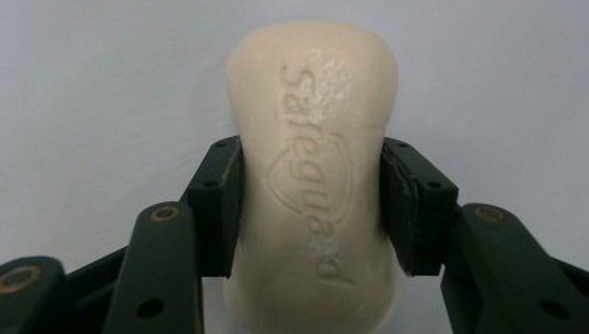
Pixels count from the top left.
Looking at this photo, what's the depth of the spot at [280, 241]? Measure in centimetres.
Answer: 7.4cm
What's the depth to the spot at [216, 60]? Measure in centimetres.
Answer: 11.5cm
Looking at this photo, what's the depth of the spot at [513, 143]? Measure in centimetres.
Answer: 11.9cm
